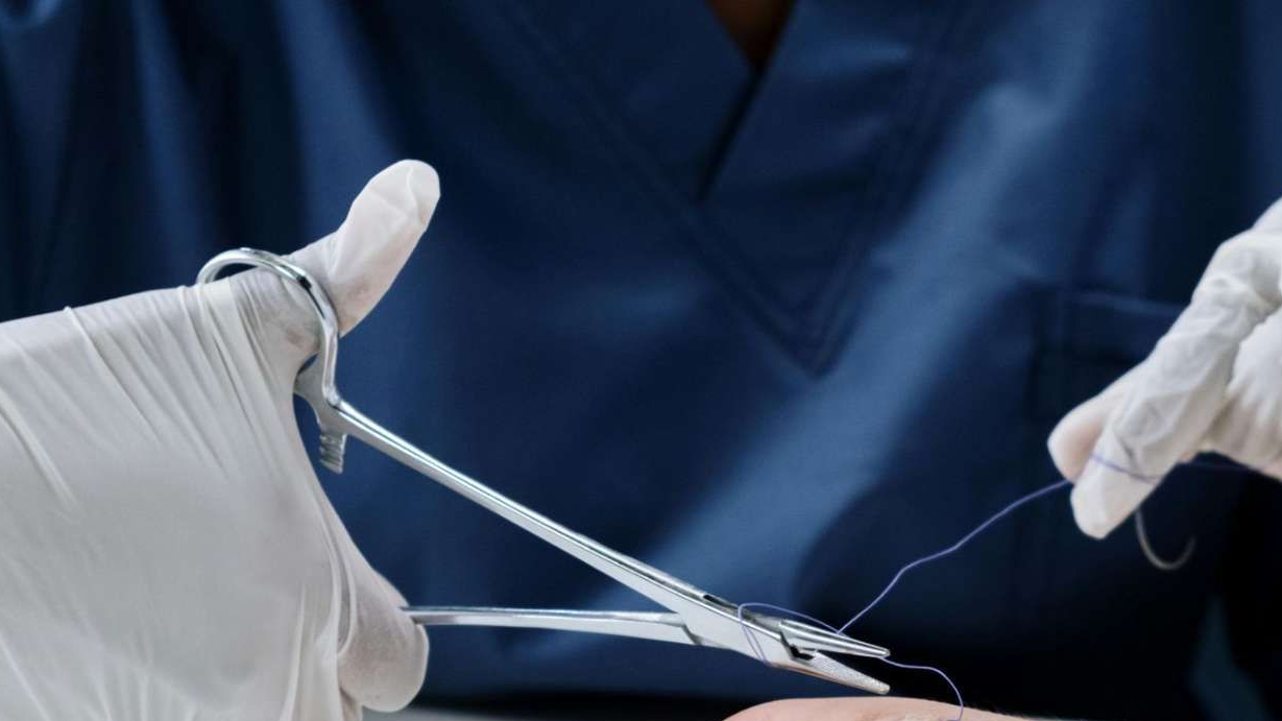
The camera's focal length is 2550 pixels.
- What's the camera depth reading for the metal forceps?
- The picture puts the metal forceps at a depth of 39.2 cm.
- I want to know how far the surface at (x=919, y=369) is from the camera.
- The surface at (x=919, y=369) appears at a camera distance of 54.1 cm.
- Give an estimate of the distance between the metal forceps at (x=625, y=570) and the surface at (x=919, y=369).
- Between the metal forceps at (x=625, y=570) and the surface at (x=919, y=369), the distance is 16.2 cm.
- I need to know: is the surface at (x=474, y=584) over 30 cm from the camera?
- yes
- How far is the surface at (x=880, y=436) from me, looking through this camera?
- From the viewpoint of this photo, the surface at (x=880, y=436) is 53.7 cm away.
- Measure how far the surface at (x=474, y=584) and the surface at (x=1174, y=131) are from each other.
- The straight-line distance between the surface at (x=474, y=584) and the surface at (x=1174, y=131) is 18.6 cm.
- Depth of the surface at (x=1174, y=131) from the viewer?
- The surface at (x=1174, y=131) has a depth from the camera of 56.9 cm.
